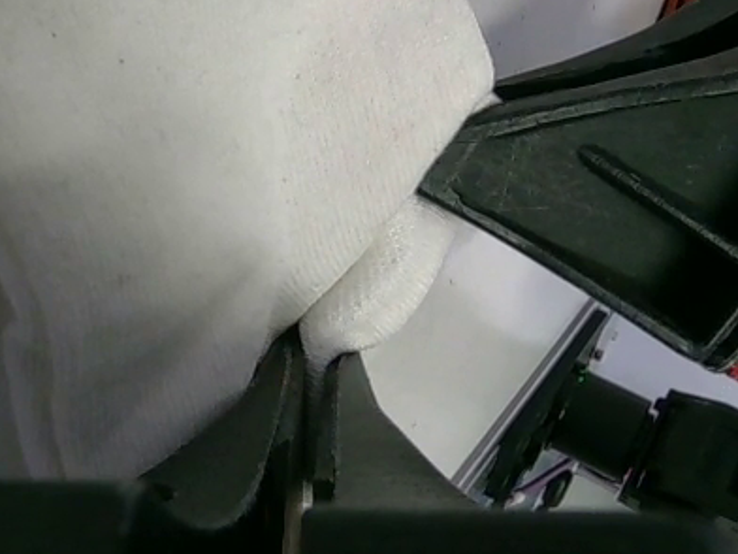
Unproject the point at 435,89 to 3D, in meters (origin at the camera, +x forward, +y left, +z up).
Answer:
(0.132, -0.012, 0.034)

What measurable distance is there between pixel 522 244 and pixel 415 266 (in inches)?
0.89

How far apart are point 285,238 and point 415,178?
0.029 meters

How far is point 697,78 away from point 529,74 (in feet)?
0.107

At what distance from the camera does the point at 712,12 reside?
0.164m

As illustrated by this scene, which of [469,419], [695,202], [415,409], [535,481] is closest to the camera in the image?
[695,202]

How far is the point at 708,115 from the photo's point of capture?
146 mm

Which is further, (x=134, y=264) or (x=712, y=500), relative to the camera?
(x=712, y=500)

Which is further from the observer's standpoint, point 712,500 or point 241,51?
point 712,500

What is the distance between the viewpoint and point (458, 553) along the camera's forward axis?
0.032 meters

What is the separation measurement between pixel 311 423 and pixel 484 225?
0.207 feet

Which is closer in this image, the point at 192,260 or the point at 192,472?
the point at 192,472

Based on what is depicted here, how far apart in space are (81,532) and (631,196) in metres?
0.139

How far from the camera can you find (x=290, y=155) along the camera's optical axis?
11.8 centimetres

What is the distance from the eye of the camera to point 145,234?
9.6 centimetres

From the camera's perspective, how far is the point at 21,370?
3.60 inches

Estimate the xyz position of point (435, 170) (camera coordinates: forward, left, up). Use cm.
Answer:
(14.1, -1.3, 2.0)

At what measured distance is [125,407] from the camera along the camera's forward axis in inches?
4.13

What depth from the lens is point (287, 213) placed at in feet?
0.396

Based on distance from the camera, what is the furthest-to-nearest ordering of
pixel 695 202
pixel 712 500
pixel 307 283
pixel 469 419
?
pixel 712 500 → pixel 469 419 → pixel 695 202 → pixel 307 283

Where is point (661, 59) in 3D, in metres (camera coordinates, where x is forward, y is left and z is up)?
(0.157, -0.062, 0.046)

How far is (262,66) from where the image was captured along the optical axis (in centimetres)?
10.6
